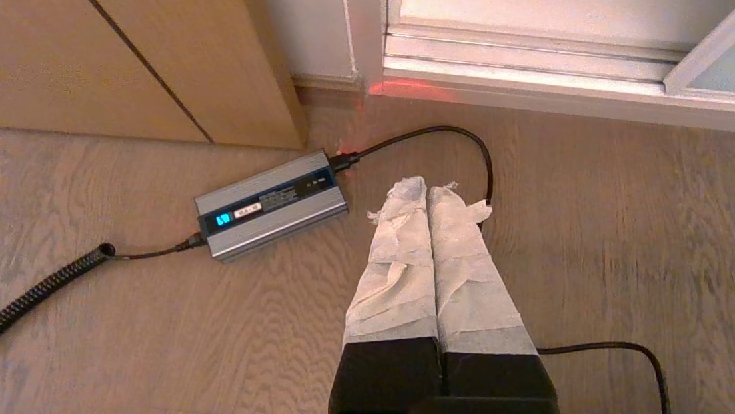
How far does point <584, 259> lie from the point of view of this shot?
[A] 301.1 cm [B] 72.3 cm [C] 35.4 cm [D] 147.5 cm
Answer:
[B] 72.3 cm
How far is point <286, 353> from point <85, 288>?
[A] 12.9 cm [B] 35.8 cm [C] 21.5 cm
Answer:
[B] 35.8 cm
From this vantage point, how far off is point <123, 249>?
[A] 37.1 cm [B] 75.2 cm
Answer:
[B] 75.2 cm
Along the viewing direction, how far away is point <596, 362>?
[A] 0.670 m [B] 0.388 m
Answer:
[A] 0.670 m
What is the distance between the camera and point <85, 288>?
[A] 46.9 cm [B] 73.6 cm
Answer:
[B] 73.6 cm
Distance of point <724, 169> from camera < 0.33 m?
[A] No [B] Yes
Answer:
[A] No
